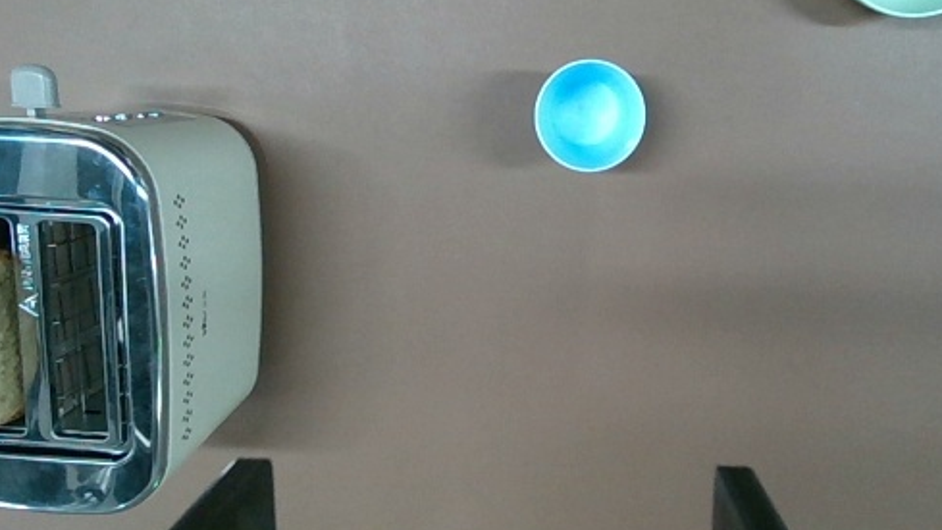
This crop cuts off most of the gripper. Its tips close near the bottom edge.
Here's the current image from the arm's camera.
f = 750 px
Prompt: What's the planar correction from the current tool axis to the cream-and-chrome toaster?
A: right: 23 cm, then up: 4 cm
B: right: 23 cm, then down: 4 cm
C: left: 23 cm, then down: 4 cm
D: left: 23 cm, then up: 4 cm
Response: D

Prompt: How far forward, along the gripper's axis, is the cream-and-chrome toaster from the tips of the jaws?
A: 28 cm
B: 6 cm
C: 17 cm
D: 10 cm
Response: A

